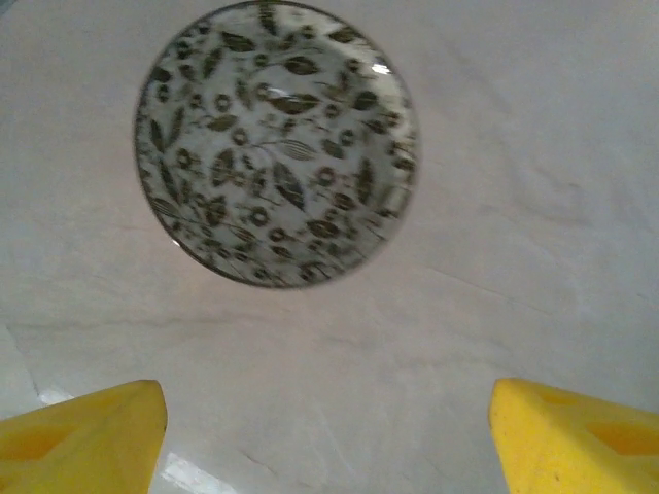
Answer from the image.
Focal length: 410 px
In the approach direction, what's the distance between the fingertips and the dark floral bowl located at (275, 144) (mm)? 131
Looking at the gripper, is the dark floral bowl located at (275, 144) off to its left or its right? left
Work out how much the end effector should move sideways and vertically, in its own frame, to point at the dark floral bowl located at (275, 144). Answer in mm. 24 to the left, then 31 up
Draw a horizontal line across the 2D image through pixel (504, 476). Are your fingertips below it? no
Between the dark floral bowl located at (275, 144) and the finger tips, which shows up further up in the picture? the dark floral bowl located at (275, 144)
